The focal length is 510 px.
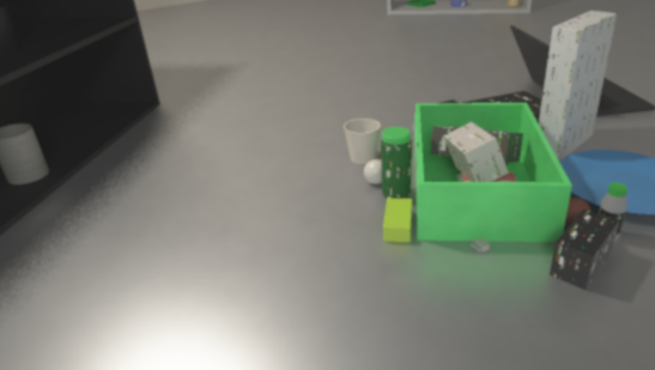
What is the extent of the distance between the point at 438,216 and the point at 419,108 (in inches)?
14.08

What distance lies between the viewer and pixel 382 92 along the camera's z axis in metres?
1.61

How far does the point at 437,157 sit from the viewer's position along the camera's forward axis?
1.21 meters

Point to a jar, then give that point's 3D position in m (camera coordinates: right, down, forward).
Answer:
(396,163), at (0.141, -0.043, 1.007)

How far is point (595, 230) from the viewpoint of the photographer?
2.646ft

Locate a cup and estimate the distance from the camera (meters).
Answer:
(362, 141), 1.168 meters

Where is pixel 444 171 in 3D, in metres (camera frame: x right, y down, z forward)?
(0.270, -0.030, 1.143)

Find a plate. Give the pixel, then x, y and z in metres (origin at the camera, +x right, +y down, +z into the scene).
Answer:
[637,173], at (0.686, -0.026, 1.072)

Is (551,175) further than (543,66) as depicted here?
No

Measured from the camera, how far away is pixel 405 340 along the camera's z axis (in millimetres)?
734

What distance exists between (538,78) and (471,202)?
866 millimetres

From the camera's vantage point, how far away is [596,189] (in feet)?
3.37

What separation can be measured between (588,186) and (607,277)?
29.3 centimetres

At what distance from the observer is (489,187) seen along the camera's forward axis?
860 mm

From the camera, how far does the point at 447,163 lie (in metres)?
1.18

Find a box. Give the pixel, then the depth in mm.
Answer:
(475, 153), 891 mm

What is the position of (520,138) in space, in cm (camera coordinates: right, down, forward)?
(42.3, -10.2, 108.0)

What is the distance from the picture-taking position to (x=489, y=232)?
90.7 centimetres

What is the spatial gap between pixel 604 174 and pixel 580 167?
51 mm
